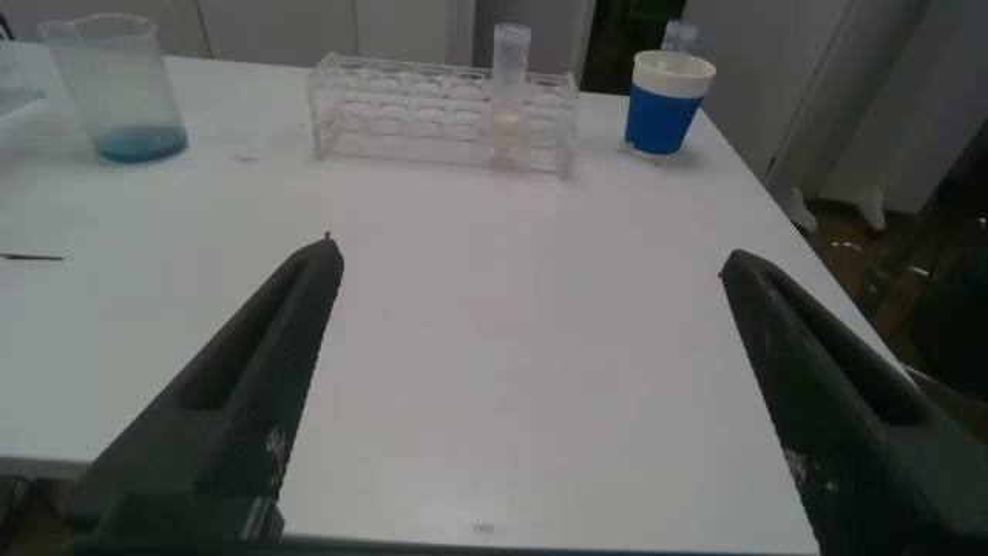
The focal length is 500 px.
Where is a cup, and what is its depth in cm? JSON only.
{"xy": [673, 76], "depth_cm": 45.4}
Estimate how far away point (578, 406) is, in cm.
27.7
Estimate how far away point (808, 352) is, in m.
0.087
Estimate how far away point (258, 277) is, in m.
0.336
